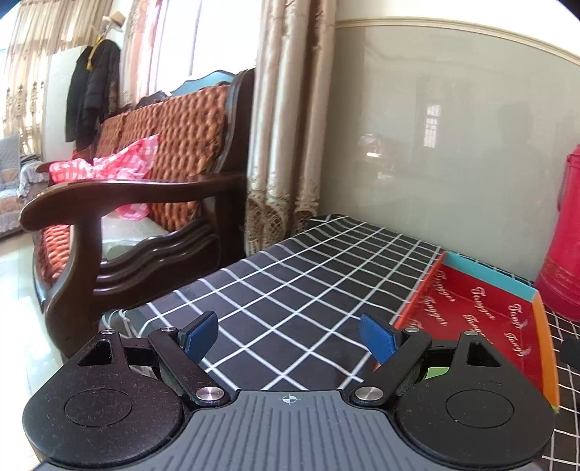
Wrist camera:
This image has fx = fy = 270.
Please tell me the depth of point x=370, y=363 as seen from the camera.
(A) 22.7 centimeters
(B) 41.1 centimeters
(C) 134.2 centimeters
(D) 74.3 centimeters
(A) 22.7 centimeters
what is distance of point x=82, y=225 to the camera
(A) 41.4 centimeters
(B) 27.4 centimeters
(A) 41.4 centimeters
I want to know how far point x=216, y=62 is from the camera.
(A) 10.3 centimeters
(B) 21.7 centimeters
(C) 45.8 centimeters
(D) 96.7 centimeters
(D) 96.7 centimeters
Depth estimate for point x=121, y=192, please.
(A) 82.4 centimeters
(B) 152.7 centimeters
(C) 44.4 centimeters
(C) 44.4 centimeters
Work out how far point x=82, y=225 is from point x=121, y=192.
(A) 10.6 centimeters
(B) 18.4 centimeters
(A) 10.6 centimeters
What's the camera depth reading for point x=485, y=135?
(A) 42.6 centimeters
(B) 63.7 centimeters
(A) 42.6 centimeters
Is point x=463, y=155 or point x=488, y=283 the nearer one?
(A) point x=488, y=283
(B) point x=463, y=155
(A) point x=488, y=283
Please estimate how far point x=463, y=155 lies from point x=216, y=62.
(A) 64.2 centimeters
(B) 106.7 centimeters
(B) 106.7 centimeters
